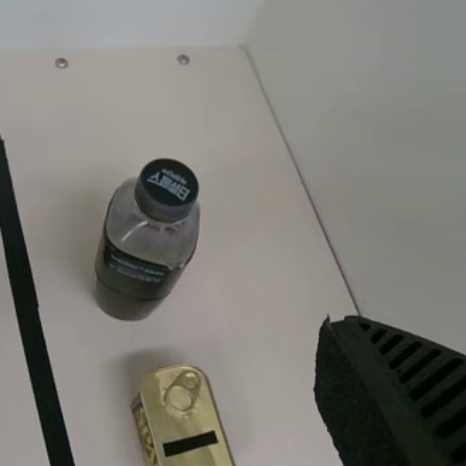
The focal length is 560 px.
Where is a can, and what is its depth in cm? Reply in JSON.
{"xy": [176, 415], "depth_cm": 41.6}
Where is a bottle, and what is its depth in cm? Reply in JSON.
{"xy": [148, 241], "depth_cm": 37.4}
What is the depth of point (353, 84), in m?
0.51
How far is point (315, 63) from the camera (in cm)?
55.7
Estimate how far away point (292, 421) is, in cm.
48.7
